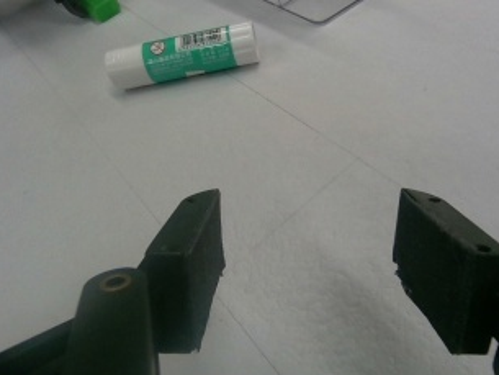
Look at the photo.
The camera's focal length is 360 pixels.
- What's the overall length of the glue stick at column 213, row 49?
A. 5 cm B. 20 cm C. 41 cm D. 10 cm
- D.
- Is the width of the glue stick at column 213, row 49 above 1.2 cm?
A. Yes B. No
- A.
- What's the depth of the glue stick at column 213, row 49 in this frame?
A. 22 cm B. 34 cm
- A.
